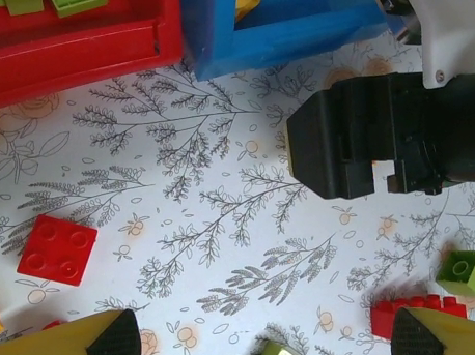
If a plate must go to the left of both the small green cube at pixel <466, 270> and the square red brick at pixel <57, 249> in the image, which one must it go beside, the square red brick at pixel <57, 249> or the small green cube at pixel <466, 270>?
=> the square red brick
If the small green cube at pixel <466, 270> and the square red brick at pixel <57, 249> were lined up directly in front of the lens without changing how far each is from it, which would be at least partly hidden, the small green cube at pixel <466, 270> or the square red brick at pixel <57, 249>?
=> the small green cube
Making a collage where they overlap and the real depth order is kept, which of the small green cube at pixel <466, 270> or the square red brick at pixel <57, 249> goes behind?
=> the small green cube
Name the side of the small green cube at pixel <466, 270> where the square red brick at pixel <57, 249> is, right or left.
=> left
